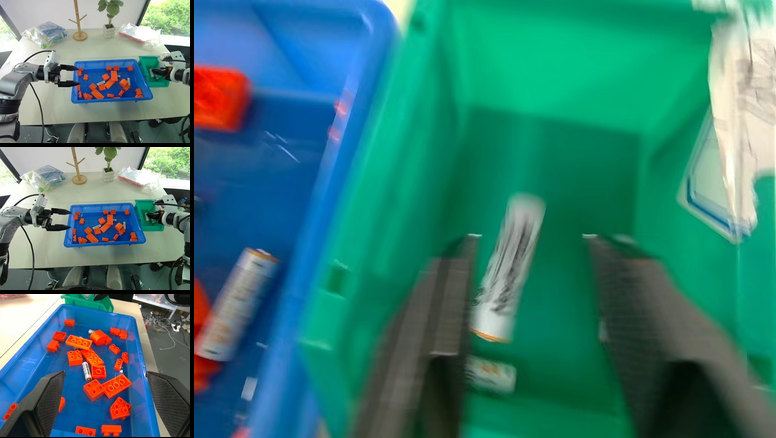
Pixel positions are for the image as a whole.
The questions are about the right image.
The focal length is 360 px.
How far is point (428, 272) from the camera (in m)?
0.072
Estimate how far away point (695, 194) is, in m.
0.148
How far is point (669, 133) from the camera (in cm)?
19.1
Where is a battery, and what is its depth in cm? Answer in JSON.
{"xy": [509, 264], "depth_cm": 18.7}
